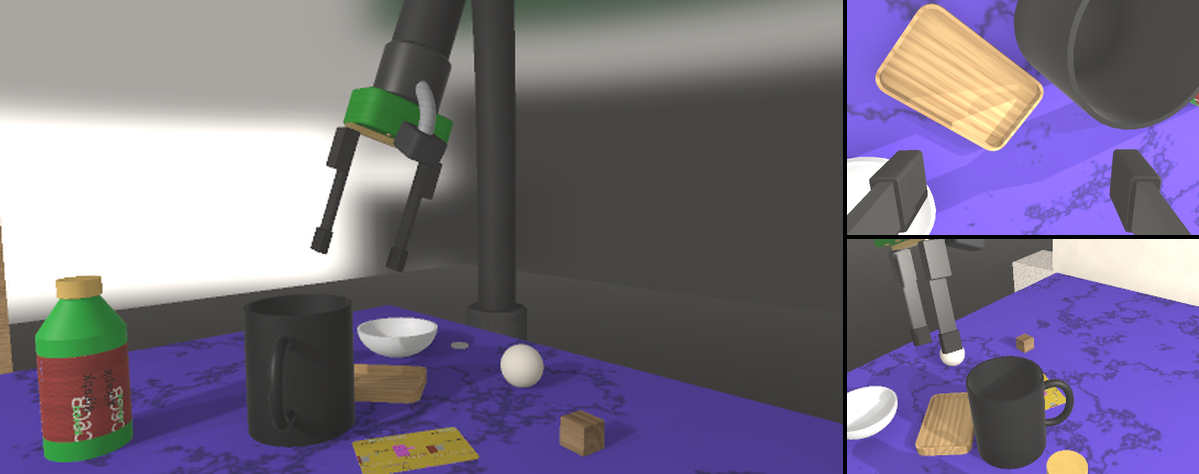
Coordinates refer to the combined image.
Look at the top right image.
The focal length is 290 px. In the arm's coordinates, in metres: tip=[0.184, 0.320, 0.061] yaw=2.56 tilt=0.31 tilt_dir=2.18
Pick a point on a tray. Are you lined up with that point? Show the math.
Tray: at (958, 79)
Where the gripper would land: (978, 81)
Offset right in the image ≈ -0.014 m
Offset up in the image ≈ 0.004 m
Image right, in the arm's axes = (cos(yaw), sin(yaw)) = (cos(2.56), sin(2.56)) = (-0.836, 0.549)
Image up, in the arm's axes = (-sin(yaw), cos(yaw)) = (-0.549, -0.836)
Move = offset right × image right + offset up × image up = -0.014 × (-0.836, 0.549) + 0.004 × (-0.549, -0.836) = (0.010, -0.011) m
Goal = tip + move = (0.184, 0.320) + (0.010, -0.011) = (0.194, 0.309) m
Distance to move = √(0.010² + (-0.011)²) = 0.015 m
Lined up (within 0.02 m)? 0.015 < 0.02, so yes
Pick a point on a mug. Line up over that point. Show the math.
Mug: at (1125, 38)
Where the gripper would land: (978, 81)
Offset right in the image ≈ 0.114 m
Offset up in the image ≈ 0.028 m
Image right, in the arm's axes = (cos(yaw), sin(yaw)) = (cos(2.56), sin(2.56)) = (-0.836, 0.549)
Image up, in the arm's axes = (-sin(yaw), cos(yaw)) = (-0.549, -0.836)
Move = offset right × image right + offset up × image up = 0.114 × (-0.836, 0.549) + 0.028 × (-0.549, -0.836) = (-0.111, 0.039) m
Goal = tip + move = (0.184, 0.320) + (-0.111, 0.039) = (0.073, 0.359) m
Distance to move = √((-0.111)² + 0.039²) = 0.118 m
Lined up to begin with (within 0.02 m)? 0.118 ≥ 0.02, so no
